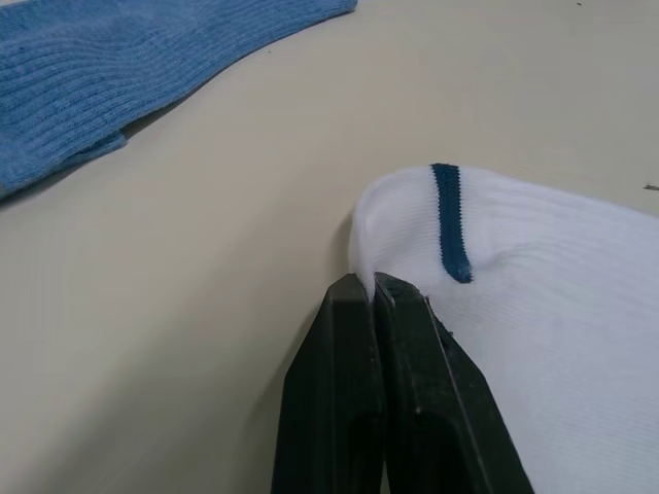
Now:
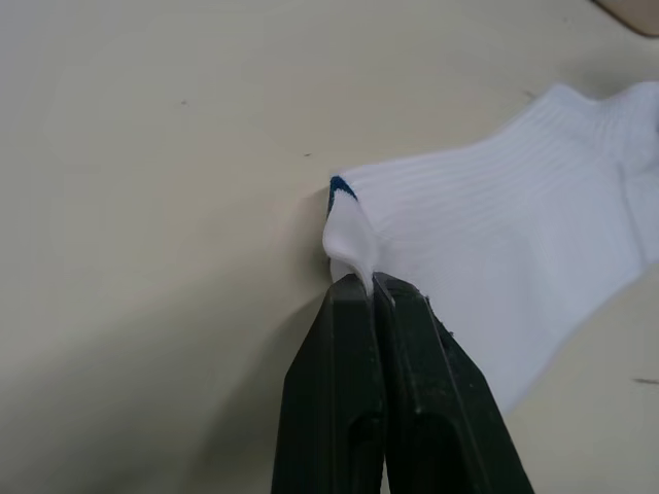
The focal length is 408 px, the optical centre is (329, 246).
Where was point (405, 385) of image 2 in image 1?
on the gripper
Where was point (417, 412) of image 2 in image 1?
on the gripper
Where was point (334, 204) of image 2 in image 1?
moved
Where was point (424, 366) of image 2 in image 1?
on the gripper
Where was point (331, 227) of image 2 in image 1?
moved
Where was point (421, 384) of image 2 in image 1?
on the gripper
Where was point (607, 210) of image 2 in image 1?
out of view
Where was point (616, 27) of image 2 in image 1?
out of view
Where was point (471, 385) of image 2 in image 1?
on the gripper
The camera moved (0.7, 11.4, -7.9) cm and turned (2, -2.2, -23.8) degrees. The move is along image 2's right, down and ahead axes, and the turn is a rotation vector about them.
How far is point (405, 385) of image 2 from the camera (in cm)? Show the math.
In image 1: it moves with the camera, so can't triangulate
Estimated depth ≈ 6.0 cm
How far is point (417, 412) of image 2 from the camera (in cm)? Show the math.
In image 1: it moves with the camera, so can't triangulate
Estimated depth ≈ 5.7 cm
